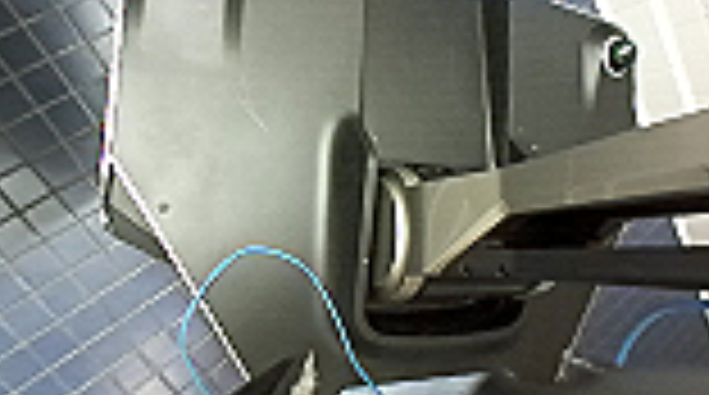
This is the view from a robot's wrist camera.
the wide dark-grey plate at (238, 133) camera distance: 38 cm
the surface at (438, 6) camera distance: 52 cm
